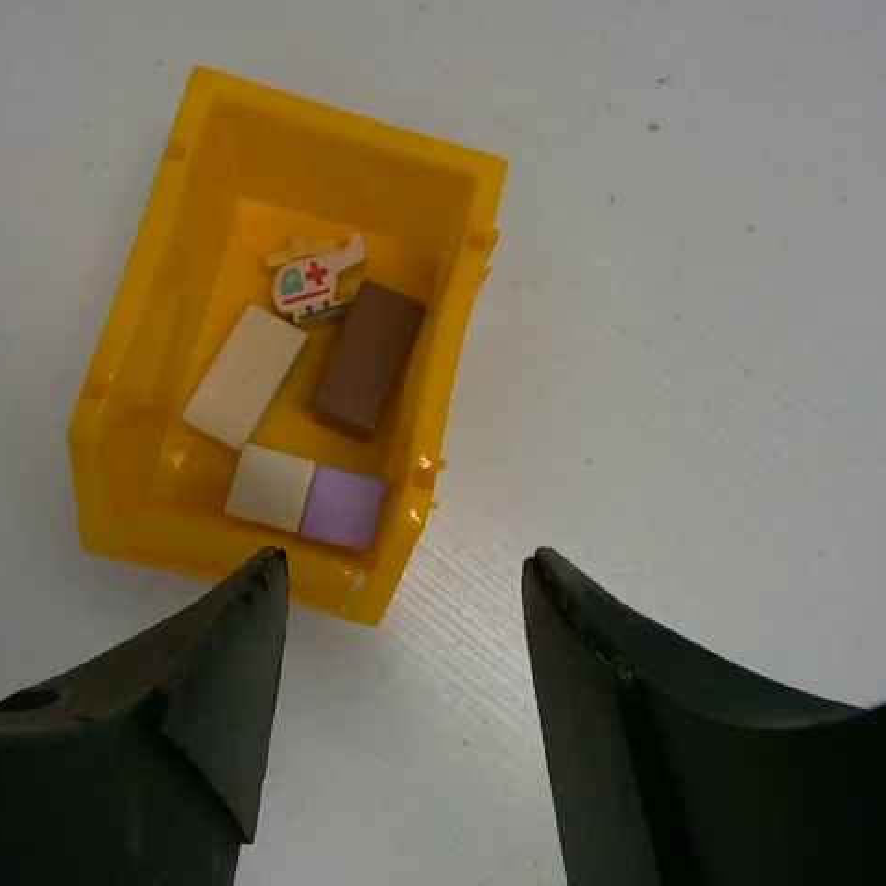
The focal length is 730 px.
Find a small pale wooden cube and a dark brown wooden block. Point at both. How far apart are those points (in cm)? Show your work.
Small pale wooden cube: at (270, 484), depth ≈ 28.4 cm
Dark brown wooden block: at (377, 336), depth ≈ 29.9 cm
Offset in the image plane ≈ 7.3 cm
Depth offset = 29.9 − 28.4 = 1.5 cm
Distance = √(offset in the image plane² + depth offset²) = √(7.3² + 1.5²) = 7.5 cm
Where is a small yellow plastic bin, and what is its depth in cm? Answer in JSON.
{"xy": [266, 167], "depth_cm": 29.8}
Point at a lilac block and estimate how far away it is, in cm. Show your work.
Location: (344, 502)
Edges: (334, 542), (352, 473)
Size in pixels = √((352 − 334)² + (542 − 473)²) = 71 px
True size ≈ 2.8 cm
Depth = focal length × true size ÷ size in pixels = 730 × 2.8 ÷ 71 = 28.8 cm
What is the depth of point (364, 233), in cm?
33.3
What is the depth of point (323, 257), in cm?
31.5
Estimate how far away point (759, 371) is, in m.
0.350
